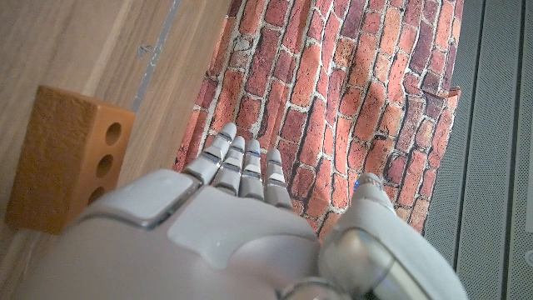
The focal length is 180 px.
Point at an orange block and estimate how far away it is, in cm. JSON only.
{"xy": [78, 130], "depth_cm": 13.6}
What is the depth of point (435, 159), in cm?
63.9
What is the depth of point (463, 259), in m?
1.048
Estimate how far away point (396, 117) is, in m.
0.602
